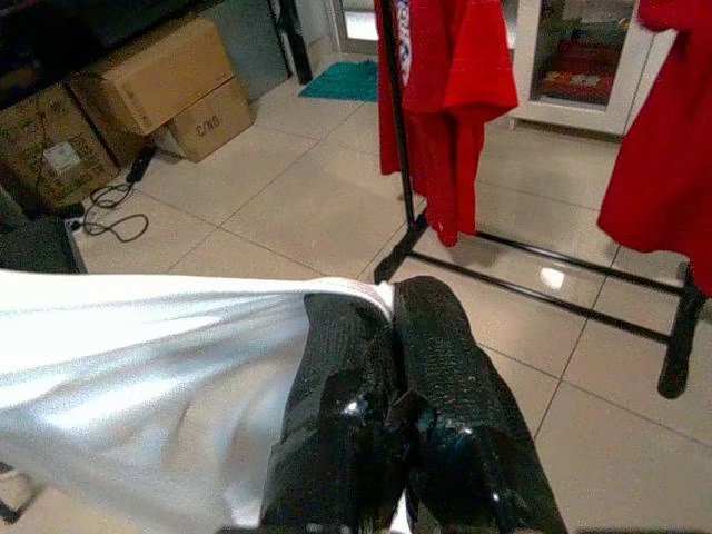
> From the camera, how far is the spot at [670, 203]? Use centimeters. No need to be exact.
79 centimeters
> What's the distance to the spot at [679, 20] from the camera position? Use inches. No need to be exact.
26 inches
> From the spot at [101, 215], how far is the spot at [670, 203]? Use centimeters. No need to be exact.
166 centimeters
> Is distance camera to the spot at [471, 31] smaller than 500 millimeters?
no
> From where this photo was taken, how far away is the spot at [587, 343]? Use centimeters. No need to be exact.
95 centimeters
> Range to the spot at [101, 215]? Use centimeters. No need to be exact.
157 centimeters
